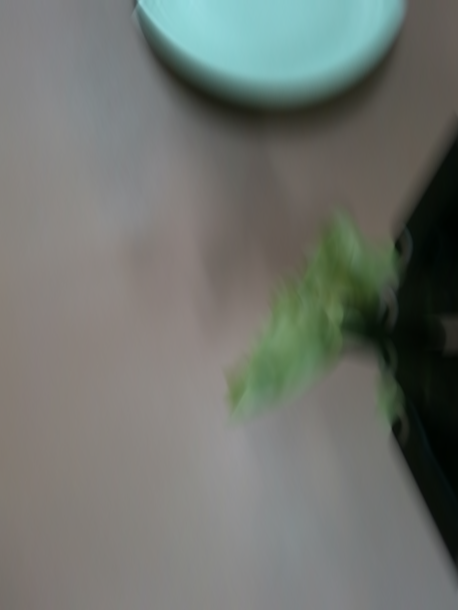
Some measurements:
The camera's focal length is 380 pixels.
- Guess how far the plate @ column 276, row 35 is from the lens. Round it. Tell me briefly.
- The camera is 0.26 metres from the plate @ column 276, row 35.
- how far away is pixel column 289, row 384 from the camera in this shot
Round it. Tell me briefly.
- Approximately 0.15 metres.
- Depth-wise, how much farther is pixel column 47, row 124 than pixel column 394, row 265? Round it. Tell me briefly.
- 0.11 metres behind.
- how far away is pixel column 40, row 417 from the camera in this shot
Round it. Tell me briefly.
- I'd say 0.25 metres.
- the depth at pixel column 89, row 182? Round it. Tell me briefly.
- It's about 0.26 metres away.
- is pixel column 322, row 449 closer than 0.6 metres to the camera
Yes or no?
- yes
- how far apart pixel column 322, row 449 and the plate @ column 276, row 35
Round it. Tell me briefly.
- Close to 0.29 metres.
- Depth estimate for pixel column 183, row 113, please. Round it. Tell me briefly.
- About 0.26 metres.
